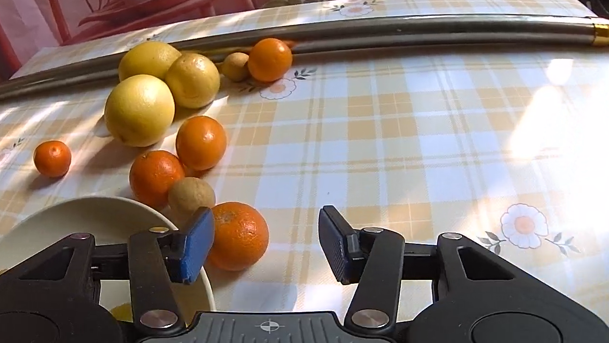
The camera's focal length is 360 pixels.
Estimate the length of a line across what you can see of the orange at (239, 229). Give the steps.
Physical size: about 3.5 cm
Edges: (235, 271), (243, 203)
Size in the image = sqrt((243 - 235)^2 + (271 - 203)^2) = 68 px
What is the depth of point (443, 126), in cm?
22.3
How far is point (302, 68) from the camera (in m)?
0.31
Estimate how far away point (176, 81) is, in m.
0.28
